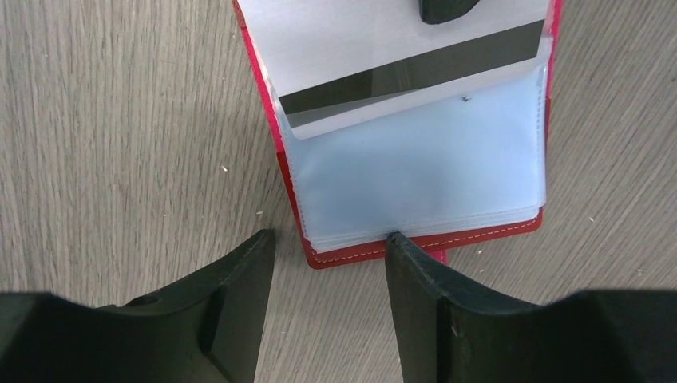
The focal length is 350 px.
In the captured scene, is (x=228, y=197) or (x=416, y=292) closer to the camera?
(x=416, y=292)

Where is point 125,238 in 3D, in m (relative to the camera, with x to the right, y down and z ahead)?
(-0.090, 0.018, 0.148)

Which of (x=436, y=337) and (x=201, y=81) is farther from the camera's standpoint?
(x=201, y=81)

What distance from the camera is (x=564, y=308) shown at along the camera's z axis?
1.52 inches

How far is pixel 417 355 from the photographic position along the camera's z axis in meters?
0.092

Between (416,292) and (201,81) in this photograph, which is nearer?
(416,292)

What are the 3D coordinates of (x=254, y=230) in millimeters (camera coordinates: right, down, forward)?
(-35, 15, 149)

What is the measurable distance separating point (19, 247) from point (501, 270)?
218mm

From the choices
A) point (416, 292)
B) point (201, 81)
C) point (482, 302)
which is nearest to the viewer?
point (482, 302)

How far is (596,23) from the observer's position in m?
0.118

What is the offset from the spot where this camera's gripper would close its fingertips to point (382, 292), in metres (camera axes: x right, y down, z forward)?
(0.026, 0.029, 0.019)

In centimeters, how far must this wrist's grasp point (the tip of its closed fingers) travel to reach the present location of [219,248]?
4.8

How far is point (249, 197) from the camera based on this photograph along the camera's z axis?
0.142 meters

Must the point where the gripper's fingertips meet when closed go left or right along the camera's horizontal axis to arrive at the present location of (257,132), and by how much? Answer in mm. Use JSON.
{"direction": "left", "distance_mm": 26}

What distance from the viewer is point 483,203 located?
133 mm

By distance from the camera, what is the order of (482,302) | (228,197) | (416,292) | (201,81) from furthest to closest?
(228,197)
(201,81)
(416,292)
(482,302)

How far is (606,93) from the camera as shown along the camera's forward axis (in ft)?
0.424

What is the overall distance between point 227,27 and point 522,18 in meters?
0.093

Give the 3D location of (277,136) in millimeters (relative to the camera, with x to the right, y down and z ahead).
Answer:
(-20, -21, 123)

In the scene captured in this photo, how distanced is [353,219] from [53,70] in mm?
117

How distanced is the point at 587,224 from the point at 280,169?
0.140 meters

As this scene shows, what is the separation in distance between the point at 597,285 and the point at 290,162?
16.7cm

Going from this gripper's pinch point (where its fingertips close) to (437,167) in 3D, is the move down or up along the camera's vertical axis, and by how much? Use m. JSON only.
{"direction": "up", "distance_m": 0.029}

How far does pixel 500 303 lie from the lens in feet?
0.232

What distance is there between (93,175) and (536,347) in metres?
0.153

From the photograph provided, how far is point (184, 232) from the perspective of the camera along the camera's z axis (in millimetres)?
148

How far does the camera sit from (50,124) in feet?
0.410
